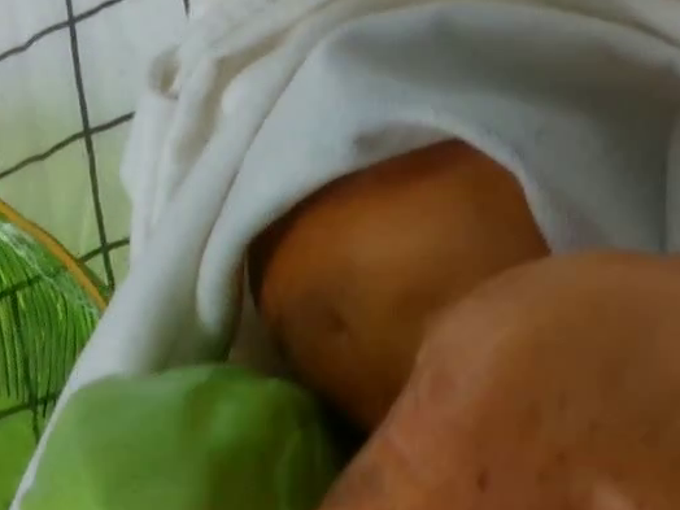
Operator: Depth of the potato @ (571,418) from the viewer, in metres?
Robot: 0.131 m
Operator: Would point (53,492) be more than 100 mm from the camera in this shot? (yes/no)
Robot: yes
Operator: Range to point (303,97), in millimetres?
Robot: 188 mm
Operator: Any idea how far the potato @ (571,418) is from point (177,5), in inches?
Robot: 11.5 in
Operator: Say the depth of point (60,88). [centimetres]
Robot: 42.1 cm
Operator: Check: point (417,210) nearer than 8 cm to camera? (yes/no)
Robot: no
